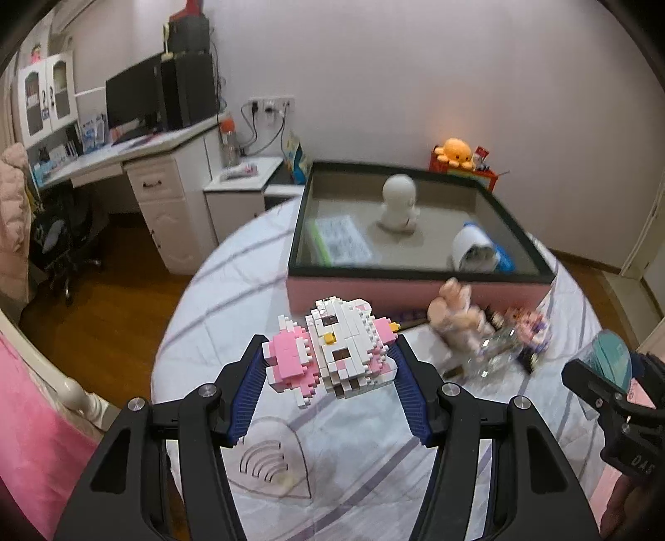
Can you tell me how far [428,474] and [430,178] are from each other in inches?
15.19

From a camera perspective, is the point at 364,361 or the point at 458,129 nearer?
the point at 364,361

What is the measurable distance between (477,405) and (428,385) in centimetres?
1.9

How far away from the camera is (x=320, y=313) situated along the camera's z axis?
102 mm

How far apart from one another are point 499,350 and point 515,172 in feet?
5.07

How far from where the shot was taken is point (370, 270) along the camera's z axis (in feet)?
0.64

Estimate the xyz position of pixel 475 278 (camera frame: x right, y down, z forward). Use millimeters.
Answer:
(129, 3, 195)

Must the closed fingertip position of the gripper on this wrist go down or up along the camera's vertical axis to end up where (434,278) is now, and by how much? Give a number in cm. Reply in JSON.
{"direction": "up", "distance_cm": 3.2}

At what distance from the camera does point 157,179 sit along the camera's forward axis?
33.26 inches

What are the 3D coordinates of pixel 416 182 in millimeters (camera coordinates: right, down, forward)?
(143, -145, 369)

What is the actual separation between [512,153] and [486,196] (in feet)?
4.12

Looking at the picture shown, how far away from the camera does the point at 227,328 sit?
0.21m

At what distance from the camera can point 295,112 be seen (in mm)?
1116

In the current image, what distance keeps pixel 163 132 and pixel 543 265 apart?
1.40 m

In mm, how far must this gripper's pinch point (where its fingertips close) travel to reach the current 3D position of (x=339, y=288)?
80

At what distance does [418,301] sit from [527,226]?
1.79 m

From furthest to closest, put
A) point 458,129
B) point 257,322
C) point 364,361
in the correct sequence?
1. point 458,129
2. point 257,322
3. point 364,361

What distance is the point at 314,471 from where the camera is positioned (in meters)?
0.13

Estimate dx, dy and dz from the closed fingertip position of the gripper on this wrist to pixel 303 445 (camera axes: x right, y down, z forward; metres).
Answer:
(-0.015, 0.082, 0.015)

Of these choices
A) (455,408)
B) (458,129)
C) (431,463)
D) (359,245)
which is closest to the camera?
(455,408)

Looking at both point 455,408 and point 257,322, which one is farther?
point 257,322

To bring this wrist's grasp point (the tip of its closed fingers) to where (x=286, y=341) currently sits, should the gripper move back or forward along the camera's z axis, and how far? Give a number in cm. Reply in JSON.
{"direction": "back", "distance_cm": 3.0}

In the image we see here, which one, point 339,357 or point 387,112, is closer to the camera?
point 339,357

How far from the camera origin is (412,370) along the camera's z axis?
0.08m

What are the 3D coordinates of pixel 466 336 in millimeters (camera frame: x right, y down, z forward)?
(115, 51, 183)

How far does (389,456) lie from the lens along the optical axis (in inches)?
5.52

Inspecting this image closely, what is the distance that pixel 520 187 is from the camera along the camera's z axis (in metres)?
1.19
